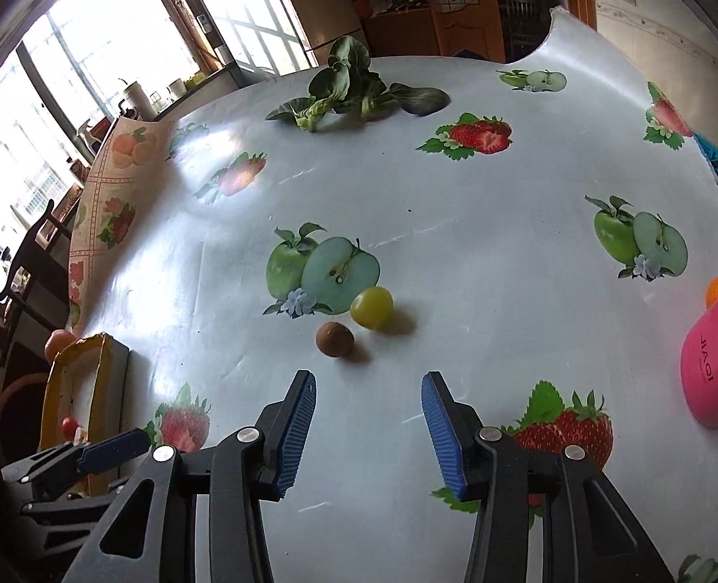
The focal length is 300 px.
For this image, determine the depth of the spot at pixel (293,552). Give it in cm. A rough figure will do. 12 cm
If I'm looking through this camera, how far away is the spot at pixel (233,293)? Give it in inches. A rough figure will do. 9 in
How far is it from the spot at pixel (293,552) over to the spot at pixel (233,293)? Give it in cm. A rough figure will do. 20 cm
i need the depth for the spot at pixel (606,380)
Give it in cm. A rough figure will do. 11 cm
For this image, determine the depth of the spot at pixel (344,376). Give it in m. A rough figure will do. 0.17 m
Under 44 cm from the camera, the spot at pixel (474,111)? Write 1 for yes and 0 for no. 1
